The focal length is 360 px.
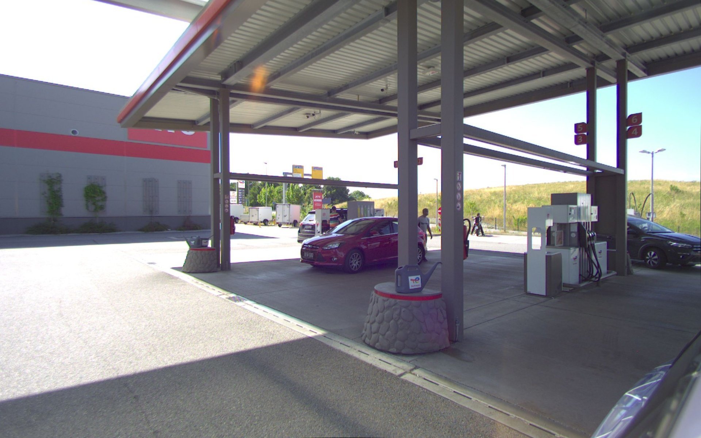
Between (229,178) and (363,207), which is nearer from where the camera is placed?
(229,178)

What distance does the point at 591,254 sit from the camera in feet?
25.2

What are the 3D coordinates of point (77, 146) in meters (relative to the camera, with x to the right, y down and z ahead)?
(-17.50, -4.30, 23.64)

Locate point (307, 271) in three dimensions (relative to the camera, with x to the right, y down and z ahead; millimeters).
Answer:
(-996, 1442, 9563)

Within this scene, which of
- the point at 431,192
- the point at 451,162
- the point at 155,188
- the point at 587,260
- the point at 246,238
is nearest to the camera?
the point at 451,162

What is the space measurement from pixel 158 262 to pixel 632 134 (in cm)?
1391

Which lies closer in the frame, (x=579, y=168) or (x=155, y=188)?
(x=579, y=168)

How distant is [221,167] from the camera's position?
967cm

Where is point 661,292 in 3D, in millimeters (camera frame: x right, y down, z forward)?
(6278, 1490, 7209)

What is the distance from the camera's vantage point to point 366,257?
376 inches

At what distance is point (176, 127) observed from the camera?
14121mm

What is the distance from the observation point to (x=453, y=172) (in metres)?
4.30

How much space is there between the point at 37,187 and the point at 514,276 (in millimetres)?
26925

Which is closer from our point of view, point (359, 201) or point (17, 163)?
point (359, 201)

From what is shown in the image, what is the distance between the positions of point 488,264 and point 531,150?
6.11m

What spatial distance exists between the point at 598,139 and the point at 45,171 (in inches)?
1127

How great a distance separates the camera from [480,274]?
373 inches

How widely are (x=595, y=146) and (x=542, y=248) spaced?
5132mm

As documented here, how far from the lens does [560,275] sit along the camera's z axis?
6.92 metres

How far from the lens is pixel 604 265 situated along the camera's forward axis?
8.64 metres

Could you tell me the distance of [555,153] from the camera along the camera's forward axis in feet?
20.8

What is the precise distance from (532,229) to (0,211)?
1095 inches

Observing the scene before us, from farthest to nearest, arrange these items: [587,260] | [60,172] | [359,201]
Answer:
[60,172], [359,201], [587,260]
